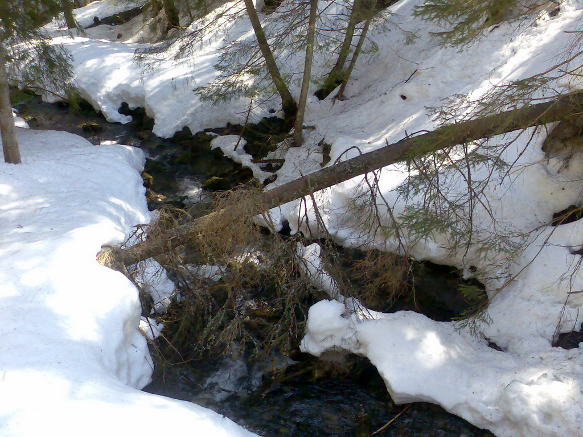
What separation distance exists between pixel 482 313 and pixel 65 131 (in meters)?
10.1

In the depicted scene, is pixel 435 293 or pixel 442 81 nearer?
pixel 435 293

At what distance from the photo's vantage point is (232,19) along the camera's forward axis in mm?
8695

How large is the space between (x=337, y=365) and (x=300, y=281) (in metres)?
1.11

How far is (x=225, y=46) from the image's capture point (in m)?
10.7

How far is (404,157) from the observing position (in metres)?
5.15

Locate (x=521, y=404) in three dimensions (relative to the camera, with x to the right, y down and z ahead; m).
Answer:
(2.20, 1.78, 4.20)

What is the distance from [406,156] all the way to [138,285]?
3620 mm

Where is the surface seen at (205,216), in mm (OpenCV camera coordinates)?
(-1110, -26, 5648)

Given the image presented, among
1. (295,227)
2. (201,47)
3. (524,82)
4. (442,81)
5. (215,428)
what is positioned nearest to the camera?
(215,428)

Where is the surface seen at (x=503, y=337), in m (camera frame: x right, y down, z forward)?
(2.51, 1.41, 5.22)

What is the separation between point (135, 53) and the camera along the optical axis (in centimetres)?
1000

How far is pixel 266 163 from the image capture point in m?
9.48

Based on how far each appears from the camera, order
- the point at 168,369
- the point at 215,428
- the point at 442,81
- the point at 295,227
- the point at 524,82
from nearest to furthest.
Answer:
the point at 215,428 < the point at 524,82 < the point at 168,369 < the point at 295,227 < the point at 442,81

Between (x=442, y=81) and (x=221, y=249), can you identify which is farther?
(x=442, y=81)

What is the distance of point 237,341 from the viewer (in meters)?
5.79

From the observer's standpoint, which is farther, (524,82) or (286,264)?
(286,264)

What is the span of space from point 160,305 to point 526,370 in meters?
4.48

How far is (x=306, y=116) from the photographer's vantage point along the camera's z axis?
10.2m

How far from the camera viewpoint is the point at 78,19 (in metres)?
17.6

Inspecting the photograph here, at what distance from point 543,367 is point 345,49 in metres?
7.03

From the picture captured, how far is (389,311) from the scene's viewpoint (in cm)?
607

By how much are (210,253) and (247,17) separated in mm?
9881
